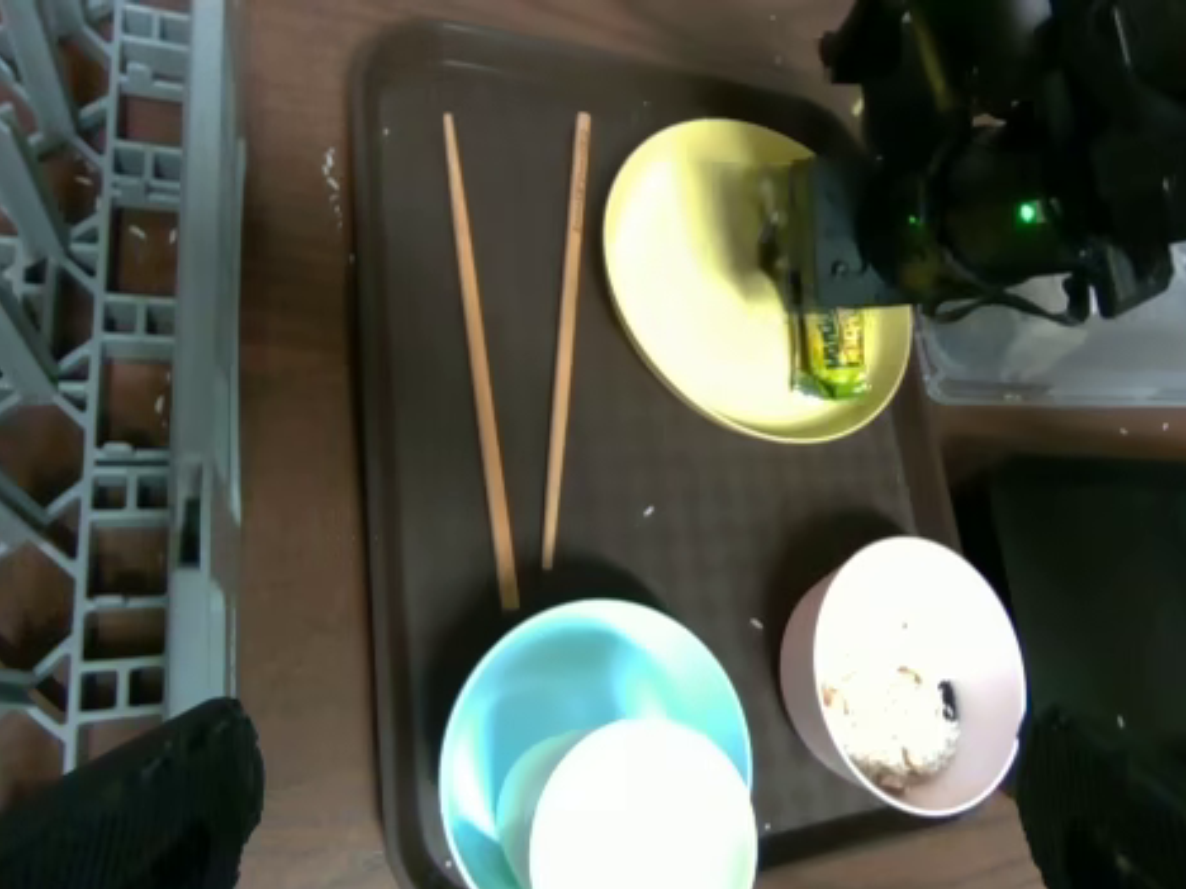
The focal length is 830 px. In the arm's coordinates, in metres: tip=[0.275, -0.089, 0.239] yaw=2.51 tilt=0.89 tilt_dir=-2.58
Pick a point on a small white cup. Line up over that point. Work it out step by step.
Small white cup: at (639, 824)
Spot straight below the gripper: (357, 751)
Offset right in the picture ~ 0.076 m
Offset up in the picture ~ -0.020 m
Picture right, in the arm's axes = (cos(yaw), sin(yaw)) = (cos(2.51), sin(2.51)) = (-0.807, 0.590)
Picture up, in the arm's axes = (-sin(yaw), cos(yaw)) = (-0.590, -0.807)
Move = offset right * picture right + offset up * picture up = 0.076 * (-0.807, 0.590) + (-0.020) * (-0.590, -0.807) = (-0.050, 0.061) m
Goal = tip + move = (0.275, -0.089) + (-0.050, 0.061) = (0.225, -0.028) m
Length of the move = sqrt((-0.050)**2 + 0.061**2) = 0.079 m
Lined up to begin with (within 0.02 m)? 0.079 >= 0.02, so no
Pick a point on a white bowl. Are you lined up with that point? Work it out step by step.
White bowl: at (908, 682)
Spot straight below the gripper: (357, 751)
Offset right in the picture ~ 0.249 m
Offset up in the picture ~ 0.034 m
Picture right, in the arm's axes = (cos(yaw), sin(yaw)) = (cos(2.51), sin(2.51)) = (-0.807, 0.590)
Picture up, in the arm's axes = (-sin(yaw), cos(yaw)) = (-0.590, -0.807)
Move = offset right * picture right + offset up * picture up = 0.249 * (-0.807, 0.590) + 0.034 * (-0.590, -0.807) = (-0.221, 0.119) m
Goal = tip + move = (0.275, -0.089) + (-0.221, 0.119) = (0.054, 0.030) m
Length of the move = sqrt((-0.221)**2 + 0.119**2) = 0.251 m
Lined up (within 0.02 m)? 0.251 >= 0.02, so no
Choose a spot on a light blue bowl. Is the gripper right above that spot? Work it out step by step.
Light blue bowl: at (573, 697)
Spot straight below the gripper: (357, 751)
Offset right in the picture ~ 0.083 m
Offset up in the picture ~ 0.022 m
Picture right, in the arm's axes = (cos(yaw), sin(yaw)) = (cos(2.51), sin(2.51)) = (-0.807, 0.590)
Picture up, in the arm's axes = (-sin(yaw), cos(yaw)) = (-0.590, -0.807)
Move = offset right * picture right + offset up * picture up = 0.083 * (-0.807, 0.590) + 0.022 * (-0.590, -0.807) = (-0.080, 0.031) m
Goal = tip + move = (0.275, -0.089) + (-0.080, 0.031) = (0.195, -0.058) m
Length of the move = sqrt((-0.080)**2 + 0.031**2) = 0.086 m
Lined up (within 0.02 m)? 0.086 >= 0.02, so no
